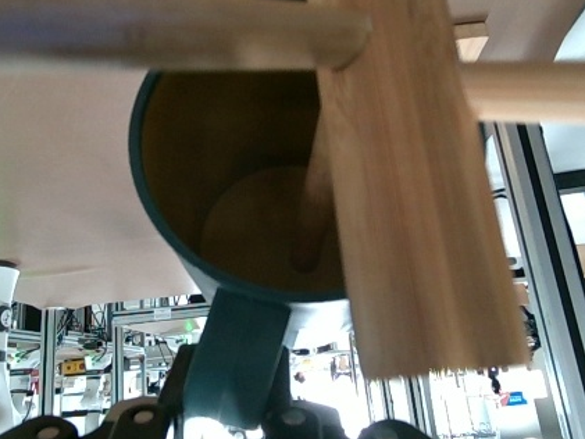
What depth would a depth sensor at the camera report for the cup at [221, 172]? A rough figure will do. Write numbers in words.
nineteen centimetres
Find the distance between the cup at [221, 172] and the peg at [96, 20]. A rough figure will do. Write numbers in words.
fourteen centimetres
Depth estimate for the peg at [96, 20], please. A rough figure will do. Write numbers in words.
six centimetres
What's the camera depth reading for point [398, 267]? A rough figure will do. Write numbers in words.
eight centimetres
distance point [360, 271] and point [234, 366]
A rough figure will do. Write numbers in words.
five centimetres
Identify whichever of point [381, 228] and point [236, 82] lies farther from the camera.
point [236, 82]
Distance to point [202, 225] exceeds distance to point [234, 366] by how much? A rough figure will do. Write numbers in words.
eight centimetres
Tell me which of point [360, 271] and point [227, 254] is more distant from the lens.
point [227, 254]
